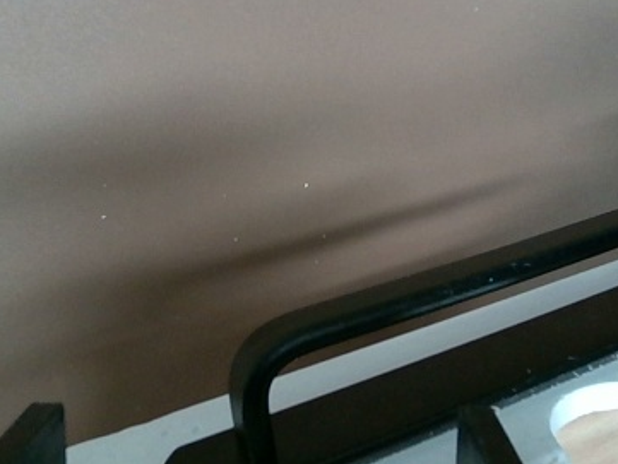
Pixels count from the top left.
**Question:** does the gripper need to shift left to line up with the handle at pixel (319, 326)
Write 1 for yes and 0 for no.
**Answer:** 0

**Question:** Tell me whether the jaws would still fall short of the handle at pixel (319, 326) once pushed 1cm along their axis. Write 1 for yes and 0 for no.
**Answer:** 1

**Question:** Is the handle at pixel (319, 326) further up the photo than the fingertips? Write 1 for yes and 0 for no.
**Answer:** 1

